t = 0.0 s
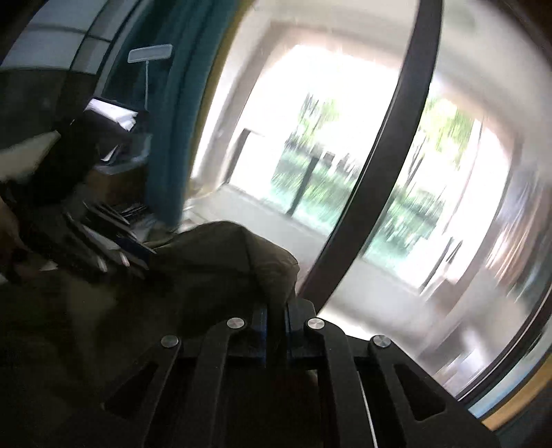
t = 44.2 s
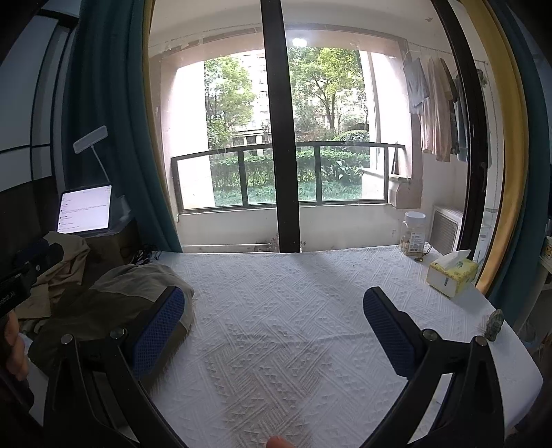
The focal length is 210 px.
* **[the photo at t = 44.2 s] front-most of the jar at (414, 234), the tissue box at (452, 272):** tissue box
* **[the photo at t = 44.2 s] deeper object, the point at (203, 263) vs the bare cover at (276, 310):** point at (203, 263)
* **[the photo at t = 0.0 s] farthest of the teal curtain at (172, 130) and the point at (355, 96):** point at (355, 96)
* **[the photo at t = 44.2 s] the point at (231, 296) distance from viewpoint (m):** 0.4
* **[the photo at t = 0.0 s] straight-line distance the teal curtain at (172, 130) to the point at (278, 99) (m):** 1.6
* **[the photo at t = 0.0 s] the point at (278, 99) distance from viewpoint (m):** 1.7
